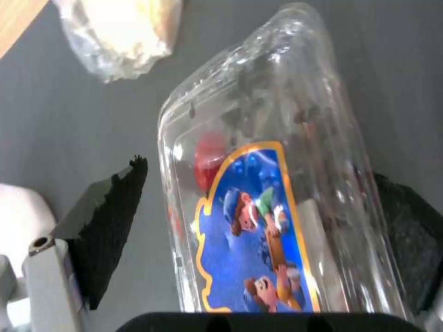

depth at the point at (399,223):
0.08 m
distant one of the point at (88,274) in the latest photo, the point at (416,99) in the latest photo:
The point at (416,99) in the latest photo
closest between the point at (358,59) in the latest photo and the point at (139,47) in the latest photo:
The point at (358,59) in the latest photo
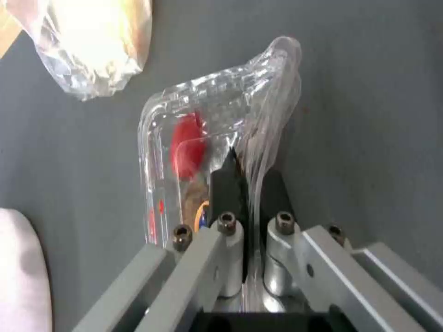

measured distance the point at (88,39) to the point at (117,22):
0.02 m
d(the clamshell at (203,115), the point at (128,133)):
0.08 m
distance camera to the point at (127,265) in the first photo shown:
0.19 m
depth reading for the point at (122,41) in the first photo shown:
0.16 m
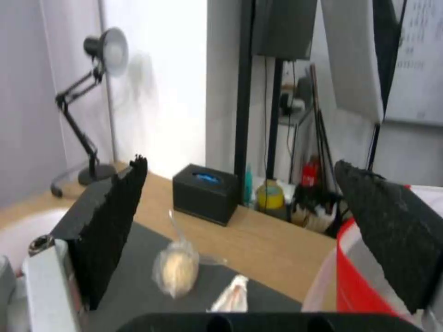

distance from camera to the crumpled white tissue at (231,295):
0.47 m
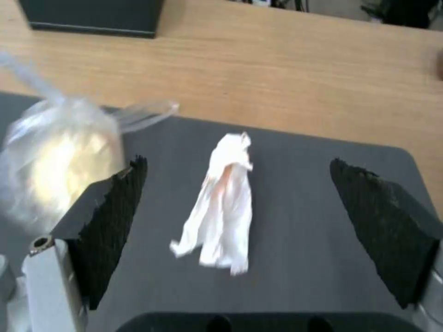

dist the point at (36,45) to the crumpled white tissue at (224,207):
0.37 m
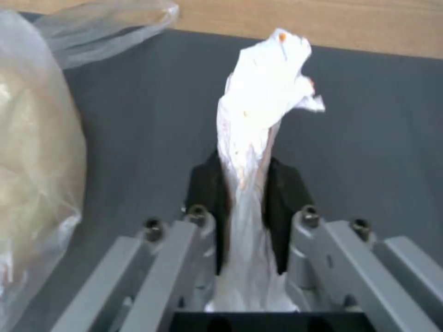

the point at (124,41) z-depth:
0.14 m
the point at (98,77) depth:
0.13 m
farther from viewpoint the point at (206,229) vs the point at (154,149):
The point at (154,149)
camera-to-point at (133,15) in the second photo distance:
0.16 m
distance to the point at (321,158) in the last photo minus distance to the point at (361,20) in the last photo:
-0.05 m
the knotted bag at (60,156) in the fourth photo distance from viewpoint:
0.19 m
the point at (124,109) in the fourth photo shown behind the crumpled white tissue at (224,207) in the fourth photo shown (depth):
0.08 m
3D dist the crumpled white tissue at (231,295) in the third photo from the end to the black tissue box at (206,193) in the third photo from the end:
0.30 m
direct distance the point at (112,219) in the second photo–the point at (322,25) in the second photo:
0.19 m
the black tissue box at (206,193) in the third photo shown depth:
0.73 m
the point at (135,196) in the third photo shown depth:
0.11 m
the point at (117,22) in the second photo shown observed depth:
0.15 m
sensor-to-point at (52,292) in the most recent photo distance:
0.09 m
